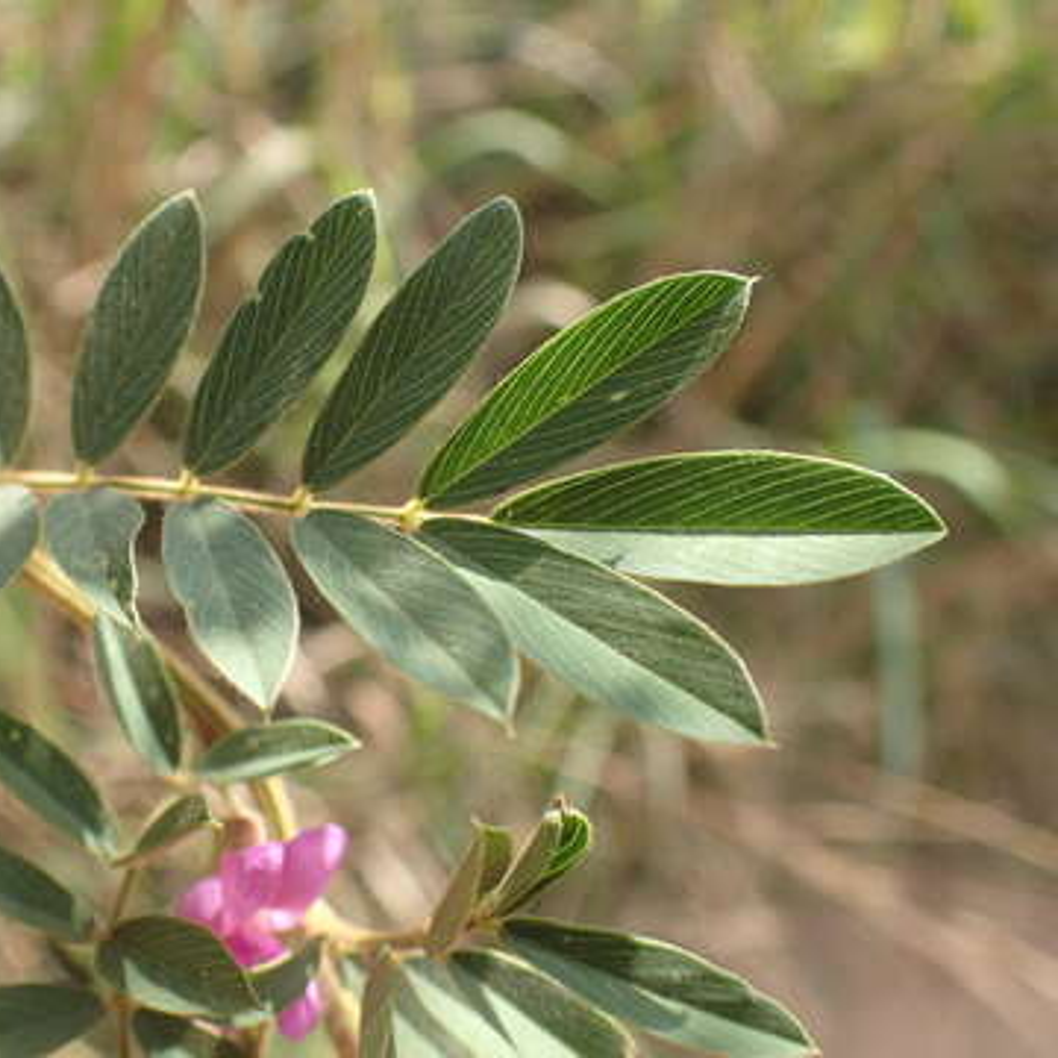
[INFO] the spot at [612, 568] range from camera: 18.8 cm
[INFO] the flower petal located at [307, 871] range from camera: 19.5 cm
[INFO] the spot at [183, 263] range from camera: 20.2 cm
